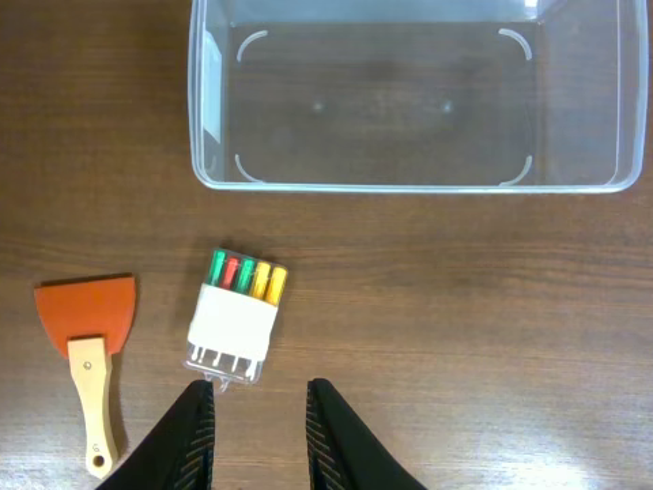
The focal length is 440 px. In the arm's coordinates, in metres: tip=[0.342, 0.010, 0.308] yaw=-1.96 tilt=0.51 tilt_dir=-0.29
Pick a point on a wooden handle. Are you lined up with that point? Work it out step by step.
Wooden handle: at (89, 358)
Where the gripper would land: (281, 300)
Error right in the image ≈ -0.177 m
Error up in the image ≈ -0.056 m
Image right, in the arm's axes = (cos(yaw), sin(yaw)) = (cos(-1.96), sin(-1.96)) = (-0.379, -0.925)
Image up, in the arm's axes = (-sin(yaw), cos(yaw)) = (0.925, -0.379)
Move = error right × image right + error up × image up = -0.177 × (-0.379, -0.925) + (-0.056) × (0.925, -0.379) = (0.015, 0.185) m
New position = tip + move = (0.342, 0.010) + (0.015, 0.185) = (0.357, 0.195) m
Length of the move = √(0.015² + 0.185²) = 0.186 m
Lined up (within 0.02 m)? 0.186 ≥ 0.02, so no
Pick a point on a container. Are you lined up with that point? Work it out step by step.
Container: at (361, 95)
Where the gripper would land: (281, 300)
Error right in the image ≈ 0.074 m
Error up in the image ≈ 0.192 m
Image right, in the arm's axes = (cos(yaw), sin(yaw)) = (cos(-1.96), sin(-1.96)) = (-0.379, -0.925)
Image up, in the arm's axes = (-sin(yaw), cos(yaw)) = (0.925, -0.379)
Move = error right × image right + error up × image up = 0.074 × (-0.379, -0.925) + 0.192 × (0.925, -0.379) = (0.150, -0.141) m
New position = tip + move = (0.342, 0.010) + (0.150, -0.141) = (0.492, -0.131) m
Length of the move = √(0.150² + (-0.141)²) = 0.206 m
Lined up (within 0.02 m)? 0.206 ≥ 0.02, so no
